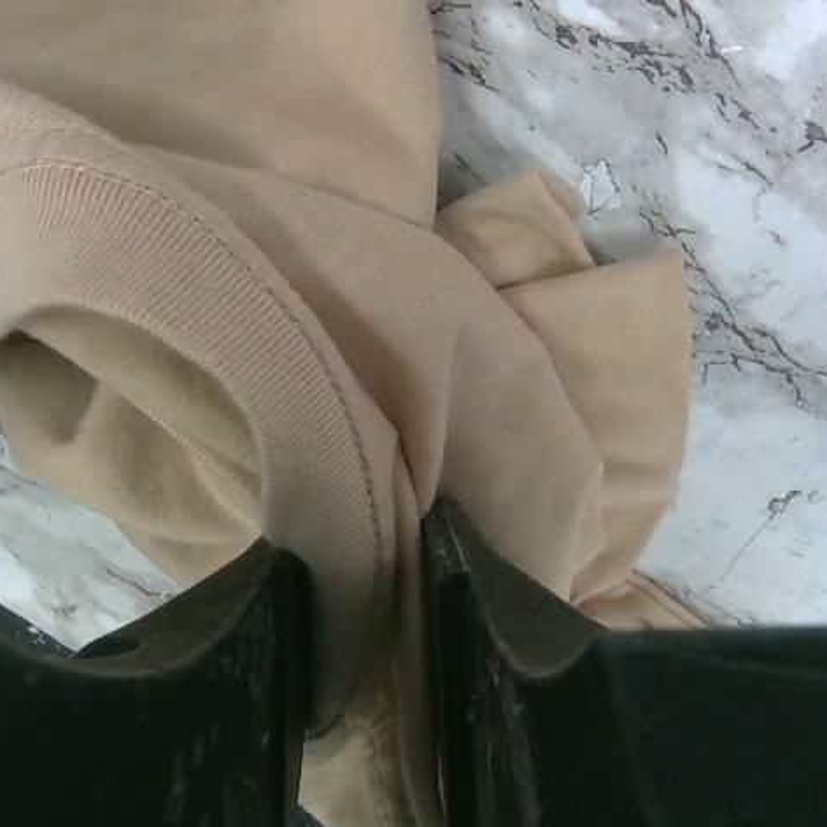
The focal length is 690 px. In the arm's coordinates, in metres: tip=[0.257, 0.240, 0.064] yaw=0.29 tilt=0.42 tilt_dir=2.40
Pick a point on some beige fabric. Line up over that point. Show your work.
Beige fabric: pixel (162, 261)
Spot straight below the gripper: (373, 508)
Gap right in the image: about -0.025 m
Gap up in the image: about 0.060 m
Image right, in the arm's axes = (cos(yaw), sin(yaw)) = (cos(0.29), sin(0.29)) = (0.958, 0.286)
Image up, in the arm's axes = (-sin(yaw), cos(yaw)) = (-0.286, 0.958)
Move = gap right * image right + gap up * image up = -0.025 * (0.958, 0.286) + 0.060 * (-0.286, 0.958) = (-0.041, 0.050) m
Goal = tip + move = (0.257, 0.240) + (-0.041, 0.050) = (0.216, 0.290) m
Distance to move = sqrt((-0.041)^2 + 0.050^2) = 0.065 m
Lined up before the move (within 0.02 m)? 0.065 >= 0.02, so no
